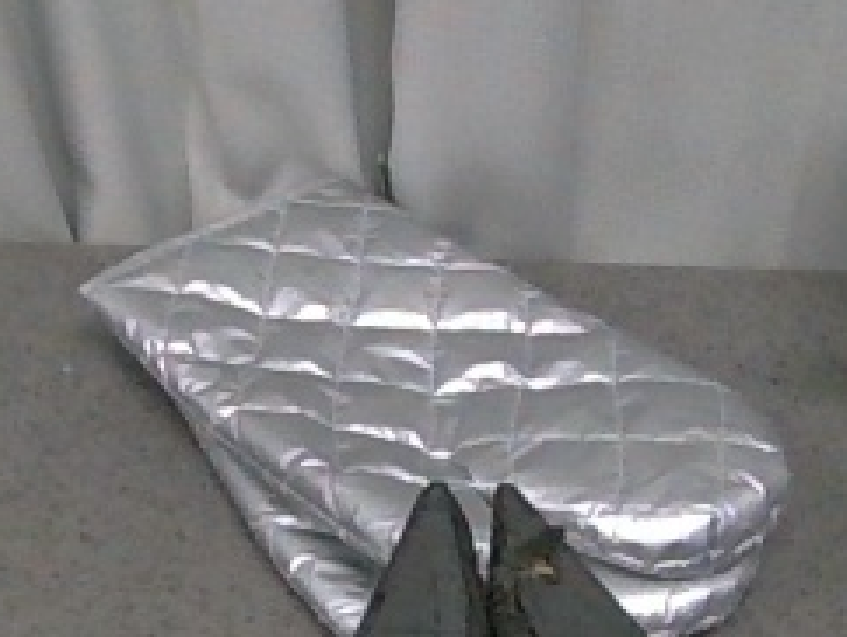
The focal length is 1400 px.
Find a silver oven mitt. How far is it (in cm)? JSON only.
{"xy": [344, 358], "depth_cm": 54.4}
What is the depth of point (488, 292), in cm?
57.7
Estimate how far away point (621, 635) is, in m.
0.08
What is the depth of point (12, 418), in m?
0.56
